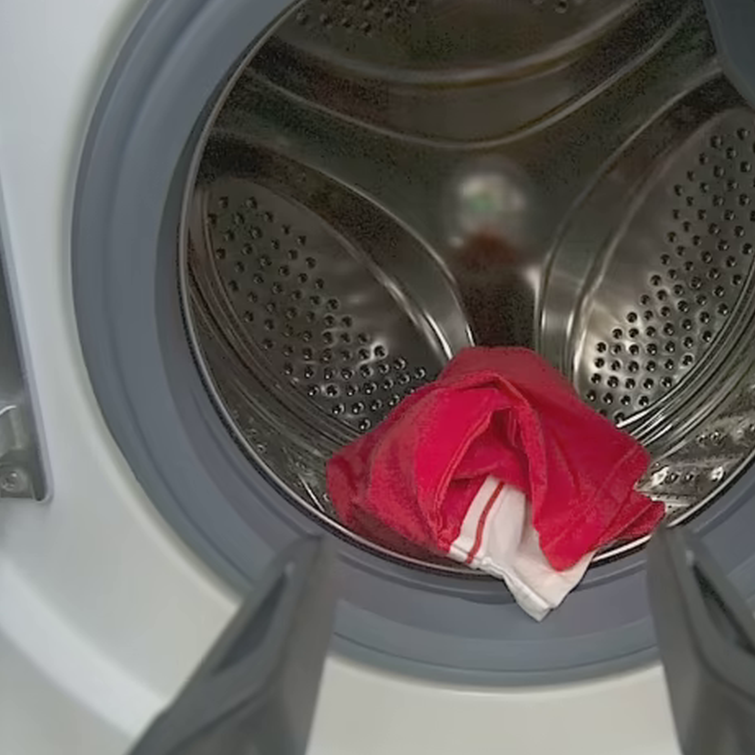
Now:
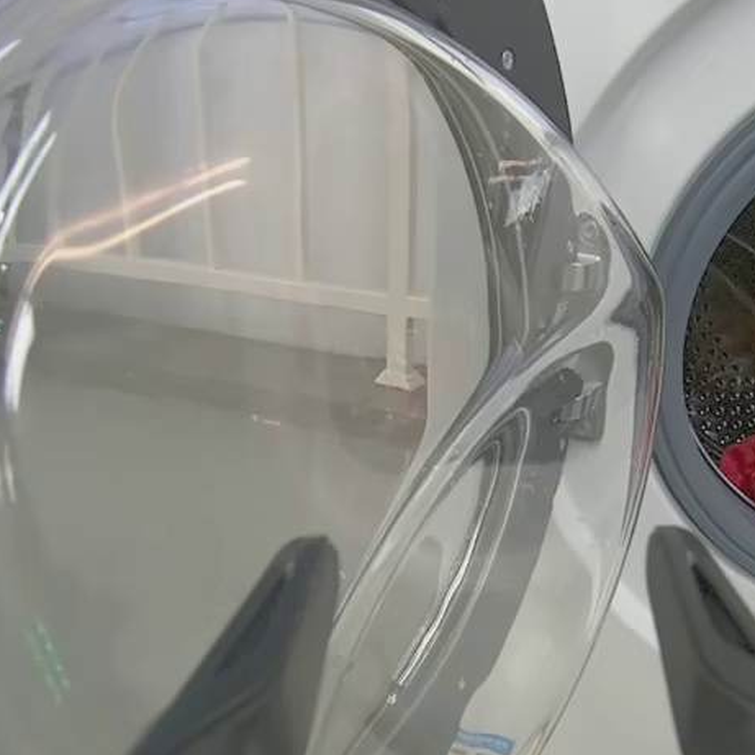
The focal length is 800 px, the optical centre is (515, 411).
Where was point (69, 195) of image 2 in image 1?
out of view
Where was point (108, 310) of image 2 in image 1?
out of view
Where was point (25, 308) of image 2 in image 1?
out of view
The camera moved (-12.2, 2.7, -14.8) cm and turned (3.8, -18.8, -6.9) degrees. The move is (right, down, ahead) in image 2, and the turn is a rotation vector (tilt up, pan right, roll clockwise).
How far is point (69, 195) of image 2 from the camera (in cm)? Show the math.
Match in image 1: out of view, so can't triangulate
Depth ≈ 15.5 cm
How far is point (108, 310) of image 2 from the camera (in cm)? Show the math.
Match in image 1: out of view, so can't triangulate
Depth ≈ 16.6 cm
